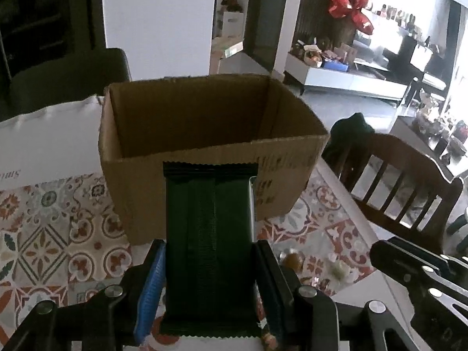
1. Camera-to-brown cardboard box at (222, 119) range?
Looks like 35.6 cm.
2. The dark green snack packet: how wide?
Approximately 4.2 cm.
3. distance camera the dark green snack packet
Approximately 10.8 cm.
